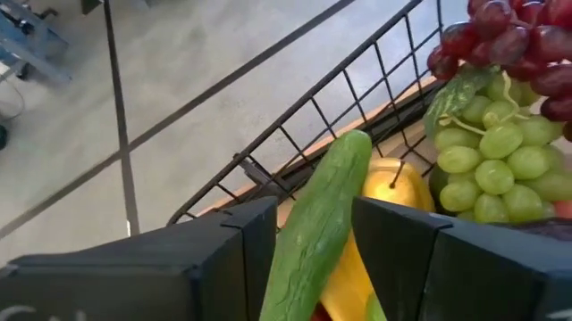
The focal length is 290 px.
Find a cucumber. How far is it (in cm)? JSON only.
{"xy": [315, 233], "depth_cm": 17.8}
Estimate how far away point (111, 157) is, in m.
1.884
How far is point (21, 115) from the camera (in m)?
2.651
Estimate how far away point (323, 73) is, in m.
1.494
